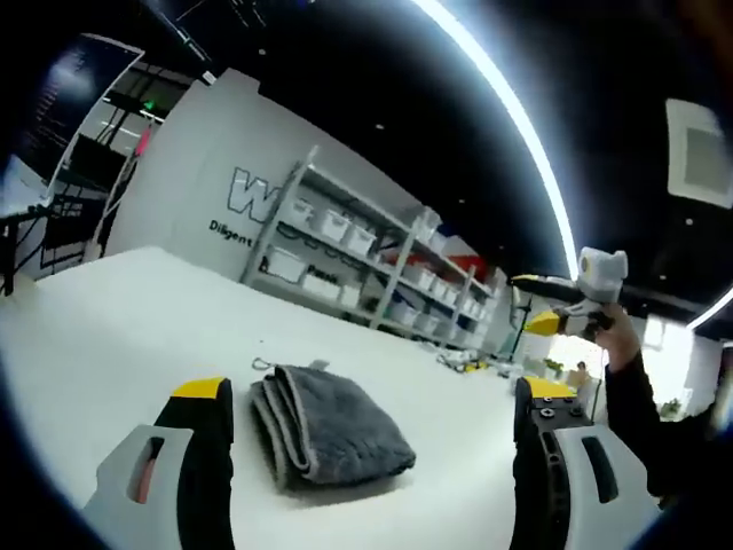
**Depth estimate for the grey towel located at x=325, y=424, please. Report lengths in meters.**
0.220 m

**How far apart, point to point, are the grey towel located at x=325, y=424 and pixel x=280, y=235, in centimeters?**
274.9 cm

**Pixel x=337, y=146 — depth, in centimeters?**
292.0 cm

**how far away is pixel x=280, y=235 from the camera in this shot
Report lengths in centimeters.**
270.0 cm

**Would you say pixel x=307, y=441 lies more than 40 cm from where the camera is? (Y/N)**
N

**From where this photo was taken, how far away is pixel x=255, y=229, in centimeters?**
254.0 cm

